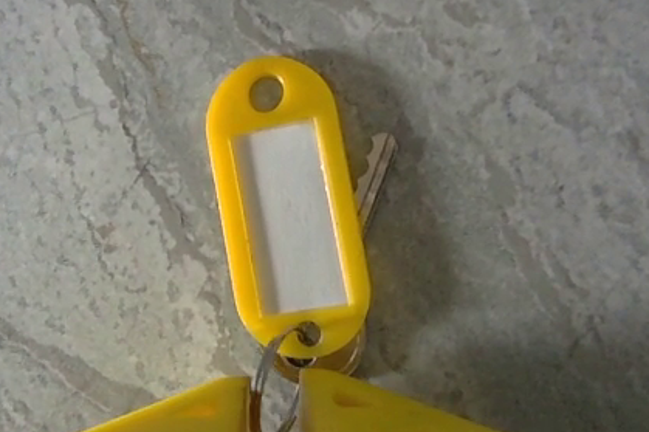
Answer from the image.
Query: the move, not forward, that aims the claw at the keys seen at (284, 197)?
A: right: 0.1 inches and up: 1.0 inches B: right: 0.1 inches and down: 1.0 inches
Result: A
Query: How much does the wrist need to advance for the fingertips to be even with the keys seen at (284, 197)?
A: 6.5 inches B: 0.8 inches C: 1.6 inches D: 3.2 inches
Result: B
